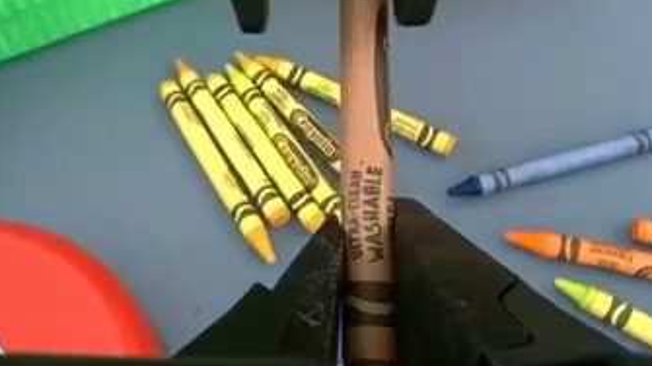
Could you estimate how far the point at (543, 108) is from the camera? 0.266 m.
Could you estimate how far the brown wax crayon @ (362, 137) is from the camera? 0.102 m.
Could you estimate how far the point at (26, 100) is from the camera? 0.261 m.
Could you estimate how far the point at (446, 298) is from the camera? 0.073 m.
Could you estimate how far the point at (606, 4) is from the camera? 0.299 m.
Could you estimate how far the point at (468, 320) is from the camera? 0.068 m.
